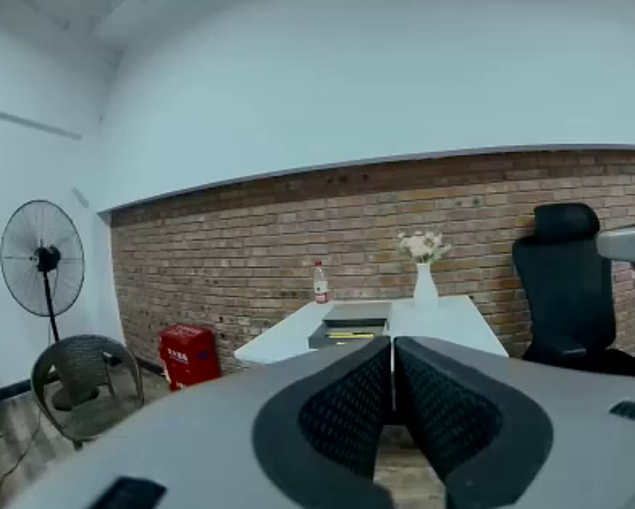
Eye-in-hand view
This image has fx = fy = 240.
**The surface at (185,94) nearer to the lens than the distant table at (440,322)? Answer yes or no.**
No

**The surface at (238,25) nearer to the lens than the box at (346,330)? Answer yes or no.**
No

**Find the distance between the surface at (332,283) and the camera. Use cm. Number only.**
124.5

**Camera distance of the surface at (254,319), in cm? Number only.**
145.7

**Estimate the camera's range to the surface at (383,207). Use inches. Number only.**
43.6

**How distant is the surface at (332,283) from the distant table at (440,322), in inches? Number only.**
23.4

